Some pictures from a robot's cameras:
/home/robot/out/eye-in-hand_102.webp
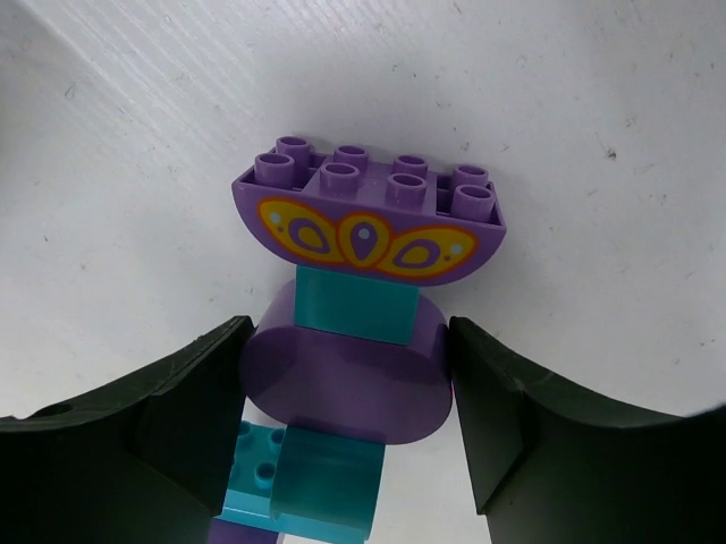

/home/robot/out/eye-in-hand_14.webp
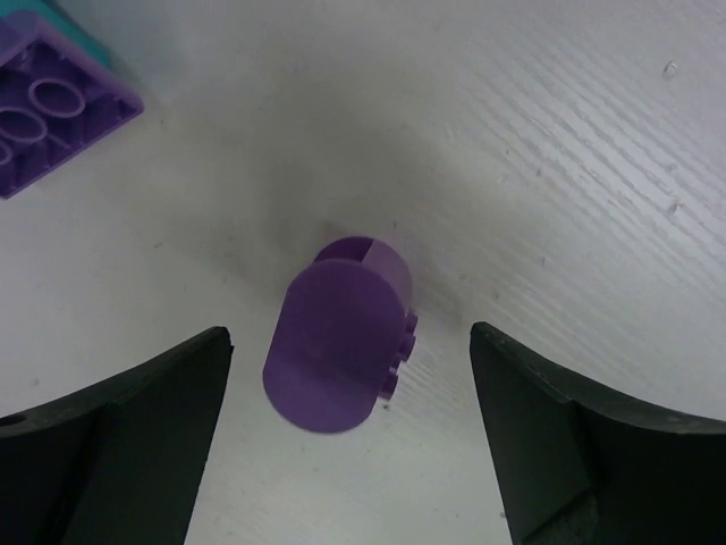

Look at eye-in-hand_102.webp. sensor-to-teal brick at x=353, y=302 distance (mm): 114
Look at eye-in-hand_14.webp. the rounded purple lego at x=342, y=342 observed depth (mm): 136
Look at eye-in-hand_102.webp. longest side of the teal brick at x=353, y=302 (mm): 31
